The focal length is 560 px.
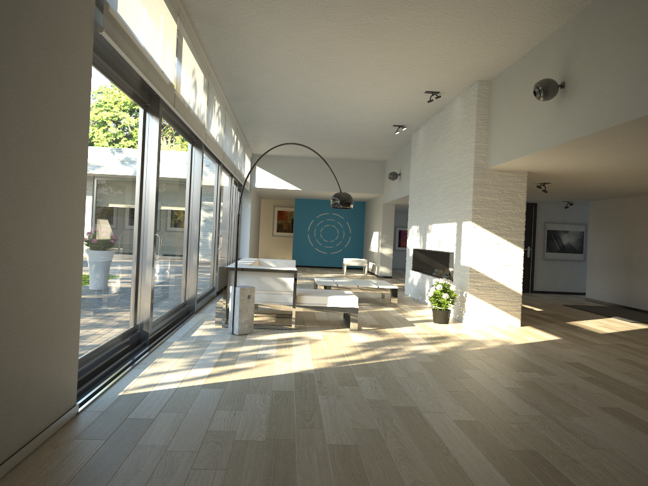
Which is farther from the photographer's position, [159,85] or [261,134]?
[261,134]

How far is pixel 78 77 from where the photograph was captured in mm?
2843

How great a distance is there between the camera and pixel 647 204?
9278 mm

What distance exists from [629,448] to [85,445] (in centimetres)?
270

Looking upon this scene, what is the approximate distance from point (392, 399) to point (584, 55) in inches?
131

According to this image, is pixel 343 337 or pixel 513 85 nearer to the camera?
pixel 343 337

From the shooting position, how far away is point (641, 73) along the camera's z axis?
3.93 m

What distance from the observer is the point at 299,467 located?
246 cm

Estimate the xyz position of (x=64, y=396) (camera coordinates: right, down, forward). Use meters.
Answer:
(-1.32, 0.82, 2.86)

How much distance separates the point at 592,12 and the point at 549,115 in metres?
0.99

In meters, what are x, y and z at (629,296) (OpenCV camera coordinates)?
(5.25, 1.04, 9.62)

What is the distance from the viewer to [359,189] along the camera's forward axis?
48.1ft

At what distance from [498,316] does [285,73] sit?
13.3ft

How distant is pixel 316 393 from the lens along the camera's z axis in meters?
3.62

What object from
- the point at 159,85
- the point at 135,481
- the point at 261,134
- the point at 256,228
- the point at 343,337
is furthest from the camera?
the point at 256,228

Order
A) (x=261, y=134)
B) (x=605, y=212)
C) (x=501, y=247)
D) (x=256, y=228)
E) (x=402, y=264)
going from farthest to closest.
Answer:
1. (x=402, y=264)
2. (x=256, y=228)
3. (x=261, y=134)
4. (x=605, y=212)
5. (x=501, y=247)

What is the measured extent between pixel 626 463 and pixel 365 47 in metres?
4.63

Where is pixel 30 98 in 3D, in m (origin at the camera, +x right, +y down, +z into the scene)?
(-1.22, -0.57, 2.34)

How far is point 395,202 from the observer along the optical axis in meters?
14.2

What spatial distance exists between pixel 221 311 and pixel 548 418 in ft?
12.0

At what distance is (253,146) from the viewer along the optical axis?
518 inches

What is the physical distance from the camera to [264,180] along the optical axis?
14.5m

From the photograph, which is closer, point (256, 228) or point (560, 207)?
point (560, 207)
